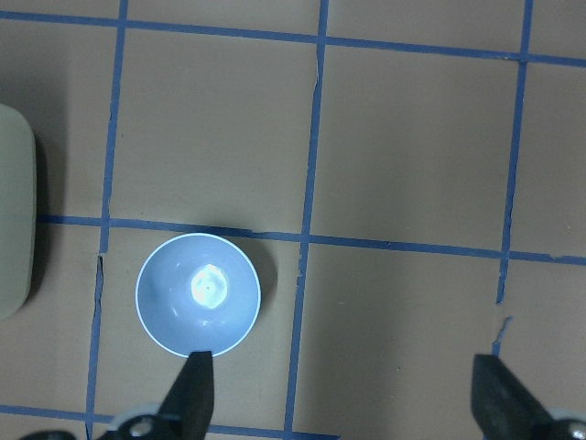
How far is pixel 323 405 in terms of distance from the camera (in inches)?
20.40

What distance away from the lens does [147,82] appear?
20.17 inches

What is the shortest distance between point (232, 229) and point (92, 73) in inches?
9.93

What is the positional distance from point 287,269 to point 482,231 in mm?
241

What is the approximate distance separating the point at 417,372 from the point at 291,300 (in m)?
0.177

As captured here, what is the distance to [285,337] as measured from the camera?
51.8 cm

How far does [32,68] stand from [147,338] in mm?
357

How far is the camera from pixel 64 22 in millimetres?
512

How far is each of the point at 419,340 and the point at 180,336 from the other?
284 mm

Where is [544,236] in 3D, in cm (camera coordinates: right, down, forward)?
(30.0, 1.7, 51.1)

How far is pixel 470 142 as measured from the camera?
510 mm

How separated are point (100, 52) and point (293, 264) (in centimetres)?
34.6

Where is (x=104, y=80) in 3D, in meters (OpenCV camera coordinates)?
(-0.230, -0.171, 0.513)

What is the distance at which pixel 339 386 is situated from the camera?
1.697 feet

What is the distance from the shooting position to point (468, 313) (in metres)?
0.513

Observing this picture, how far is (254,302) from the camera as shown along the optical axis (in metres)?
0.476

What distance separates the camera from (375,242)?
513mm

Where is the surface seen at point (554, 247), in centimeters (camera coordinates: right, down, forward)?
(31.3, 3.1, 51.1)

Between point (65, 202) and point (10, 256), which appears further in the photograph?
point (65, 202)
